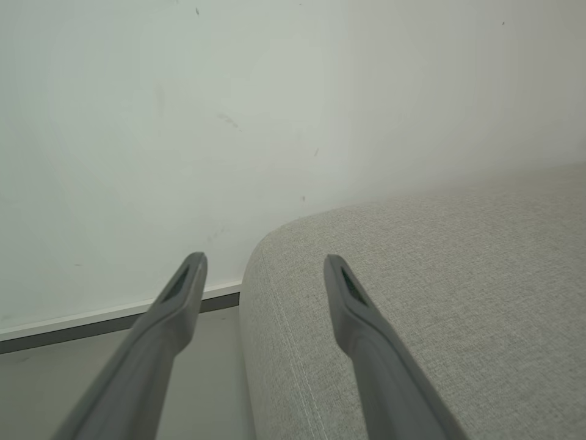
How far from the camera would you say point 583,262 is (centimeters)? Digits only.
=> 23.4
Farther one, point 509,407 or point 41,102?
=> point 41,102
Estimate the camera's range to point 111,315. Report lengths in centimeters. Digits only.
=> 62.3
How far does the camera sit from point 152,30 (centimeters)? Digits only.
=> 44.3
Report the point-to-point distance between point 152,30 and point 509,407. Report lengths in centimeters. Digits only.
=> 58.1
